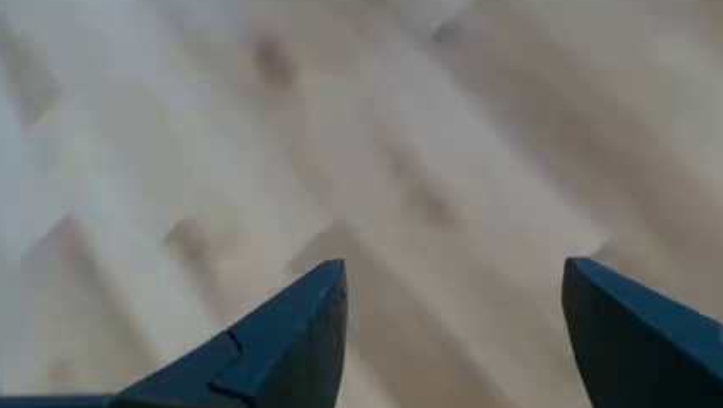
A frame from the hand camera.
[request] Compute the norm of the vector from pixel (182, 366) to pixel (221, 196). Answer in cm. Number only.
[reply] 26.3
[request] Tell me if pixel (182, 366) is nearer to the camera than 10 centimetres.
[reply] Yes
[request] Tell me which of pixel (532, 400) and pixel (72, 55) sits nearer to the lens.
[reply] pixel (532, 400)
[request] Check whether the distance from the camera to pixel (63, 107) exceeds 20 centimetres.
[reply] Yes
